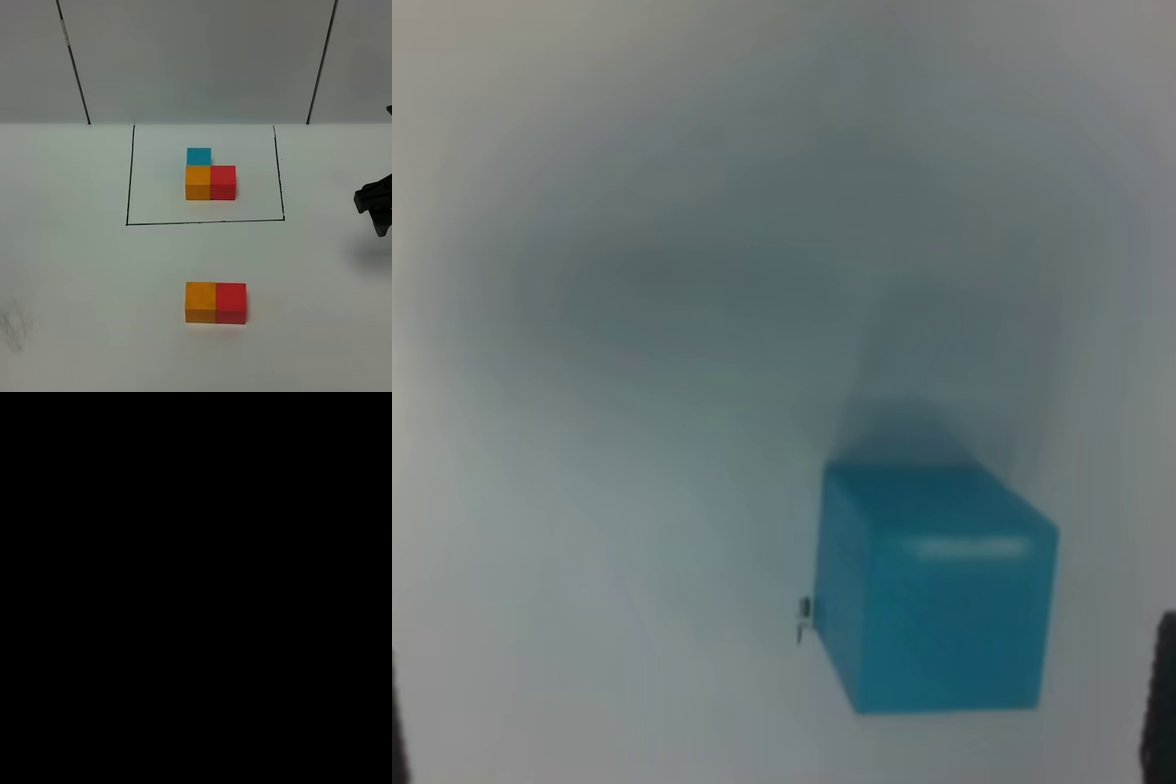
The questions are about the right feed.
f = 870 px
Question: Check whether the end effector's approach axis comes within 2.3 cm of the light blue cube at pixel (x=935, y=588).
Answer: No.

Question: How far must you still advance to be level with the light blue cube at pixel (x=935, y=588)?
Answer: Close to 60 mm.

